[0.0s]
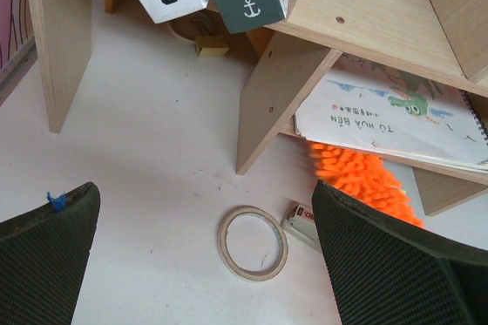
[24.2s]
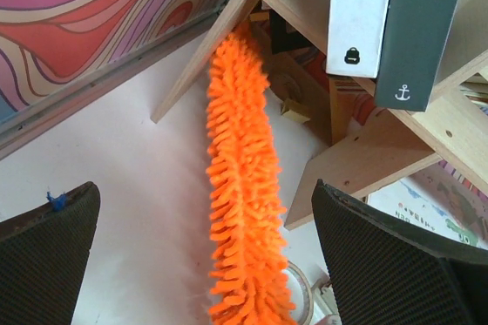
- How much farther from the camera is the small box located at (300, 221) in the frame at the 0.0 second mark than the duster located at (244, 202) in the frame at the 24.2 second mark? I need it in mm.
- 83 millimeters
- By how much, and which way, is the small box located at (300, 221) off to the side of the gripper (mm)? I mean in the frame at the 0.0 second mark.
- right 119 millimeters
